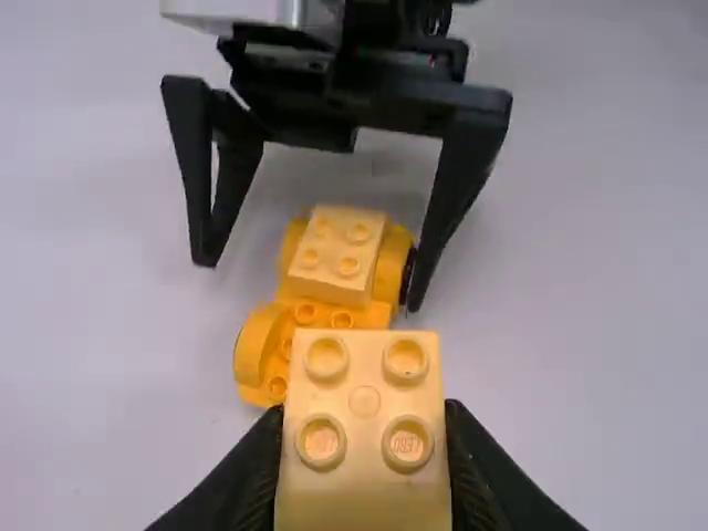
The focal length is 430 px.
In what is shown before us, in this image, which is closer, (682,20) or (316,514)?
(316,514)

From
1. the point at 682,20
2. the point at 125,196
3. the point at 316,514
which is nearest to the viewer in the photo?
the point at 316,514

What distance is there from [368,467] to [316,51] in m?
0.138

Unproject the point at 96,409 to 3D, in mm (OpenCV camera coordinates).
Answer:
(-117, 61, 187)

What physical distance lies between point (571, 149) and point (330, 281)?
170 mm

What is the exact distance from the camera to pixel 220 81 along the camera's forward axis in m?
0.299

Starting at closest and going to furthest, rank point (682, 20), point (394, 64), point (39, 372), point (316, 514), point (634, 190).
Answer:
1. point (316, 514)
2. point (394, 64)
3. point (39, 372)
4. point (634, 190)
5. point (682, 20)

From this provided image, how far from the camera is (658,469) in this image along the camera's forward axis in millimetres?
161

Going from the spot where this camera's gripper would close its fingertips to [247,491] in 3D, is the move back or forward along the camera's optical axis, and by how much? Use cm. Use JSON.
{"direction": "back", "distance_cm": 3.4}

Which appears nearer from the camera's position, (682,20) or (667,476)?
(667,476)

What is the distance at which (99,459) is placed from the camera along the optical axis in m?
0.177

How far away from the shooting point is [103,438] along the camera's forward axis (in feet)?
0.593

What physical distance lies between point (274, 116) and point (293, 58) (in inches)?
1.54

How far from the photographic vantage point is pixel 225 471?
0.064m

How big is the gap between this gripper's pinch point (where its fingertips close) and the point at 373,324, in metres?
0.080

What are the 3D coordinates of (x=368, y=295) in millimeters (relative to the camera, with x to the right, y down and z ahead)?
(2, 11, 175)

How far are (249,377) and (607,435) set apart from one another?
0.142m

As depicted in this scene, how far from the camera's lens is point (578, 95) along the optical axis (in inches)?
10.57

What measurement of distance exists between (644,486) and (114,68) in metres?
0.401

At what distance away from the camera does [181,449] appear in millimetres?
177

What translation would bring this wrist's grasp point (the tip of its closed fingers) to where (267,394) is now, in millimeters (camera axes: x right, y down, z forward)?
(-37, 13, 69)

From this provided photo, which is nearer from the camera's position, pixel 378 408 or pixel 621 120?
pixel 378 408

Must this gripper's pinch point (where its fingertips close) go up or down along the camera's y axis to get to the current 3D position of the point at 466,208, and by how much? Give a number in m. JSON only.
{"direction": "up", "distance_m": 0.058}

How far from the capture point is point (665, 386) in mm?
176

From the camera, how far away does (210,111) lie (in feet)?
0.569

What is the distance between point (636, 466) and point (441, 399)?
124mm

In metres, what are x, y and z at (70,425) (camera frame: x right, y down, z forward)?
(-0.127, 0.067, 0.184)
